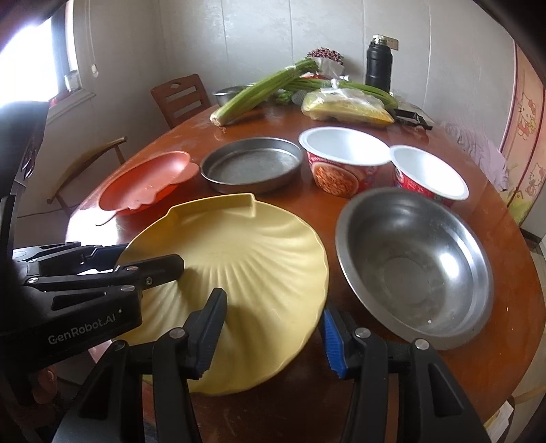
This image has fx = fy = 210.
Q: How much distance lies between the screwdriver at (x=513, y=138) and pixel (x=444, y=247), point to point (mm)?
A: Screwdriver not found.
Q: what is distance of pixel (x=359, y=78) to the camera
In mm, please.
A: 830mm.
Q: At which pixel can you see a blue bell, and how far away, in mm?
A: Not found.
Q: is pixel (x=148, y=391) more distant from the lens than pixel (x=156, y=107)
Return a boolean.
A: False
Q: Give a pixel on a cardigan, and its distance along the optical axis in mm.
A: Not in this picture.
